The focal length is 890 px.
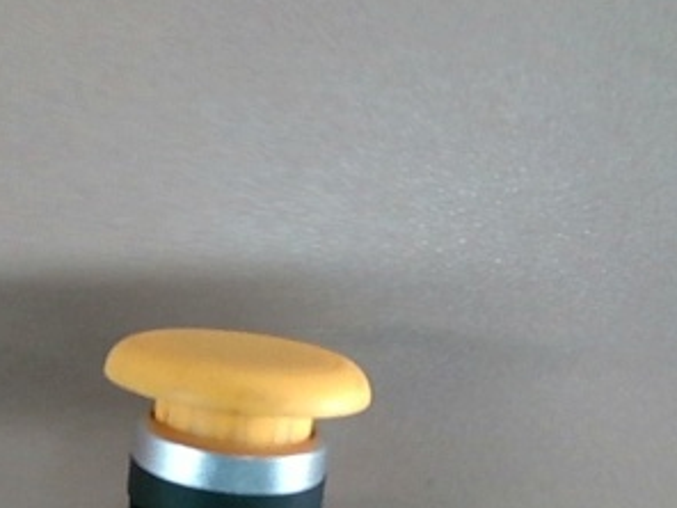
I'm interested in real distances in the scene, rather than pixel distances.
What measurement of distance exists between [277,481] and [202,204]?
0.077 metres

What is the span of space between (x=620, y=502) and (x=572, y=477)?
0.012 meters

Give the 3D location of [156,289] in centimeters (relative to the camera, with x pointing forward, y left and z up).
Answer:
(18.4, 3.8, -0.8)

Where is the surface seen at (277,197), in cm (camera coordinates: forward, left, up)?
(18.7, 1.3, 1.1)

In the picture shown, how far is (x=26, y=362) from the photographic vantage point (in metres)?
0.181

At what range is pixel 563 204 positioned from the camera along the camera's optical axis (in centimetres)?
19.5

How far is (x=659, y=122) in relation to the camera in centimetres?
19.8

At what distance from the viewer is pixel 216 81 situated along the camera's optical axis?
0.609ft

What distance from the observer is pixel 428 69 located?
19.1 centimetres

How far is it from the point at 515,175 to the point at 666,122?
3.4 cm

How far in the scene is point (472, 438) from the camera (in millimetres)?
192

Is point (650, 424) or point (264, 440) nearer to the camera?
point (264, 440)

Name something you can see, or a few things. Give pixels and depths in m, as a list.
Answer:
- yellow-orange cap (236, 371): 0.126 m

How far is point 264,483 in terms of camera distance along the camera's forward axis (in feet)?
0.406

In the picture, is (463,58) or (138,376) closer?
(138,376)

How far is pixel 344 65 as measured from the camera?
0.620ft

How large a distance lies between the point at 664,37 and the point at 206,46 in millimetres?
96
